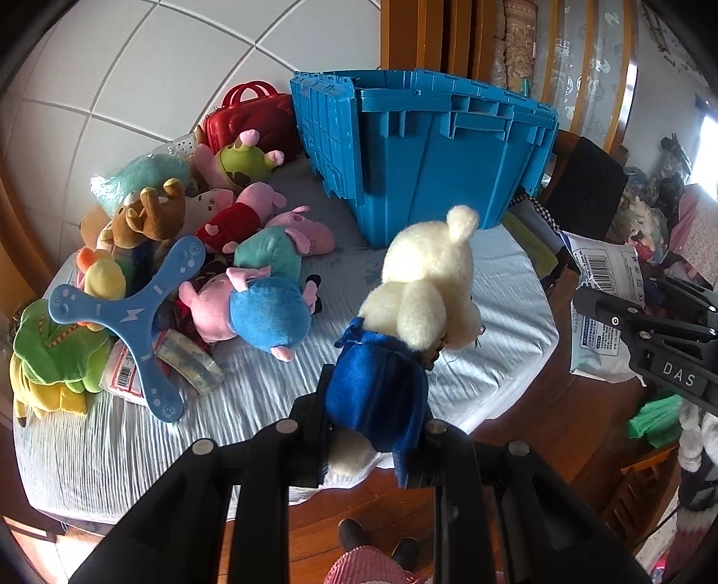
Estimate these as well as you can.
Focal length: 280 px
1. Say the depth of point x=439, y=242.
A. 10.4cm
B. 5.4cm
A
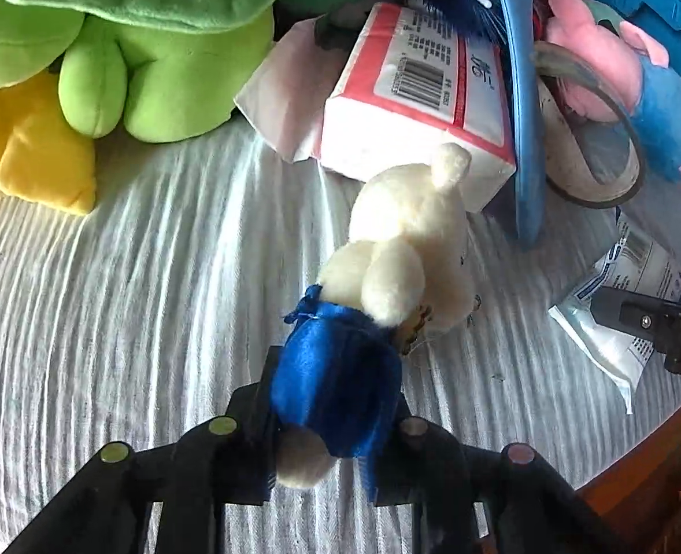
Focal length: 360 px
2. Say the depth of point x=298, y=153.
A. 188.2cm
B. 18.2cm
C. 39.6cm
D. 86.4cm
B
